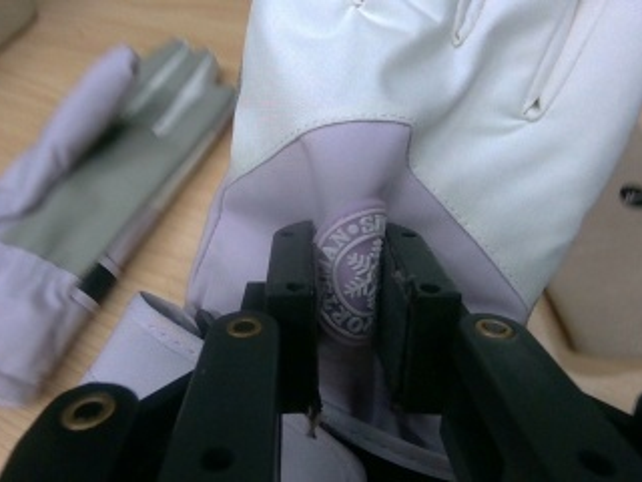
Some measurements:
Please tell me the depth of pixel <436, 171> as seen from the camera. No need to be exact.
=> Maybe 11 cm.
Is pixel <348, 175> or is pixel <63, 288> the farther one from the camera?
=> I think pixel <63, 288>.
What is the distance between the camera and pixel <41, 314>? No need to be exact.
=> 19 cm, roughly.
